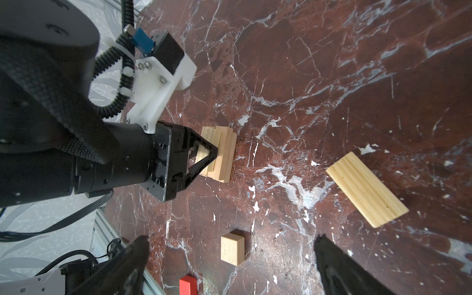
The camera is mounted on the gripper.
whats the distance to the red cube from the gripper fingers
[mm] 257 mm
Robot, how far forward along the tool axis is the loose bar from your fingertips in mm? 58 mm
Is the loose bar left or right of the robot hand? right
